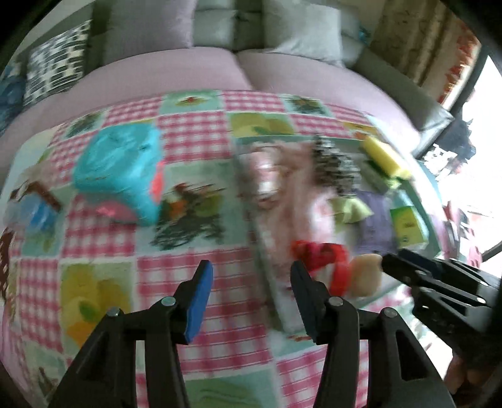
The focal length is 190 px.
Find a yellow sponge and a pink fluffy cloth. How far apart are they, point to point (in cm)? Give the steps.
Yellow sponge: at (380, 152), depth ≈ 22.1 cm
Pink fluffy cloth: at (295, 208), depth ≈ 18.7 cm
Gap in the image plane ≈ 16.7 cm
Depth gap = 22.1 - 18.7 = 3.4 cm
Total distance = √(gap in the image plane² + depth gap²) = √(16.7² + 3.4²) = 17.0 cm
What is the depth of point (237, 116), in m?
0.30
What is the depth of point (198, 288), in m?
0.09
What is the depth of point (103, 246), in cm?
17.1
